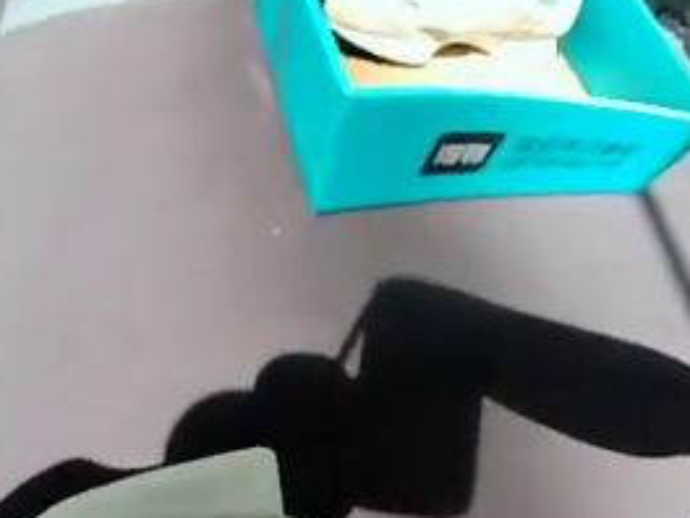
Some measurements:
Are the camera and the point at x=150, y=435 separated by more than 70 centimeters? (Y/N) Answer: N
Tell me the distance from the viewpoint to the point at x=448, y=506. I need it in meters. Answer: 0.354 meters
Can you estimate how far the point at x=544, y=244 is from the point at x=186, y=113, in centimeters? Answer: 34.1 centimeters
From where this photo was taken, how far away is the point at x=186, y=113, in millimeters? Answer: 473 millimeters
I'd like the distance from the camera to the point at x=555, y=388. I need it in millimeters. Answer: 415 millimeters
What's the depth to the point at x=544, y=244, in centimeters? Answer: 48.1 centimeters
